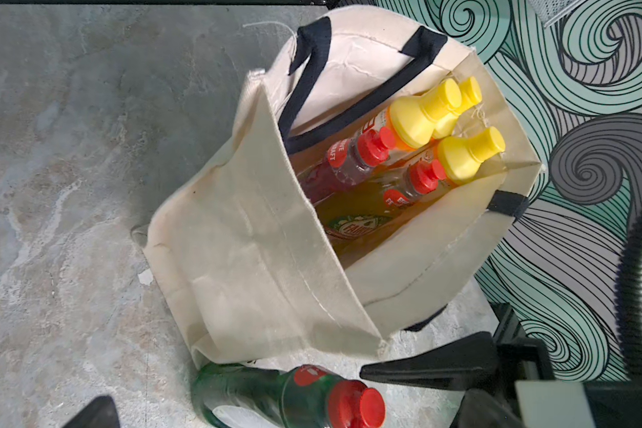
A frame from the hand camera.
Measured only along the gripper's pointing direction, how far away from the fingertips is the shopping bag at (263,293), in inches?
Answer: 4.6
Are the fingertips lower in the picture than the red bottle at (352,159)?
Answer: yes
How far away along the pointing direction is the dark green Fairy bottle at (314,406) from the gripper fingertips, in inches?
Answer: 3.2
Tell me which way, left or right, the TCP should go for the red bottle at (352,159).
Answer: right
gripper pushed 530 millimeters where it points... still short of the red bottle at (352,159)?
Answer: no
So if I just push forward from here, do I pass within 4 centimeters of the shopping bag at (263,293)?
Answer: no
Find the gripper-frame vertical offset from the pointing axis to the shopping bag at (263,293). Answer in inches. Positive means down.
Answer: 2.4
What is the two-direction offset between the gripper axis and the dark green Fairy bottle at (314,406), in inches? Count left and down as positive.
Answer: (-0.6, 4.6)
